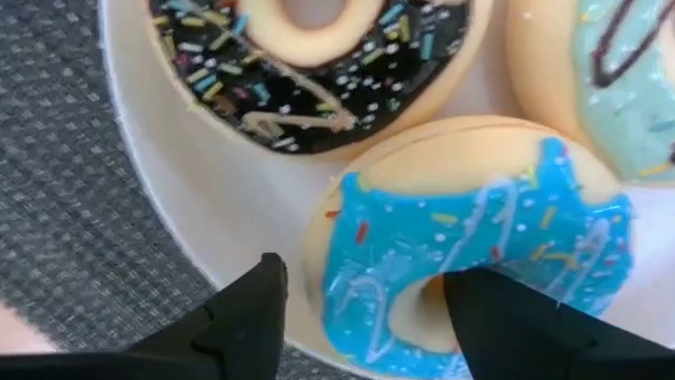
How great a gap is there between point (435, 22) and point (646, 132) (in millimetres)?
51

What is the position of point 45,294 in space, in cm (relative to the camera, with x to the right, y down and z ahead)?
(-11.1, 4.0, 14.5)

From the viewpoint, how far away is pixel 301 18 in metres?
0.085

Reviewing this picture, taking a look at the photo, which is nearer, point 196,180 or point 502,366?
point 502,366

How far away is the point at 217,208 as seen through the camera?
119 mm

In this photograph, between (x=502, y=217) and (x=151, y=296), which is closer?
(x=502, y=217)

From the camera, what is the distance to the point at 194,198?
0.381 feet

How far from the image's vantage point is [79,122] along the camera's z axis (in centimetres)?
12.4

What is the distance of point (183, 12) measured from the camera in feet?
0.273

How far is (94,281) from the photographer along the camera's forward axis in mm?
142

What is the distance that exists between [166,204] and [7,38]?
0.235 feet

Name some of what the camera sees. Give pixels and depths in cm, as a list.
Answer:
- donut [472, 260]: 8.5 cm
- white plate [202, 217]: 11.7 cm

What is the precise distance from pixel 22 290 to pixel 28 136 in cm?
6.2

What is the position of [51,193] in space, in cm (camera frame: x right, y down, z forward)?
(-9.9, 0.1, 13.2)

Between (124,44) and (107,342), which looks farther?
(107,342)

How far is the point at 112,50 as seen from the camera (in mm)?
97

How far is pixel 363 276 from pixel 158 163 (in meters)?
0.066

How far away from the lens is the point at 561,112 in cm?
8.5
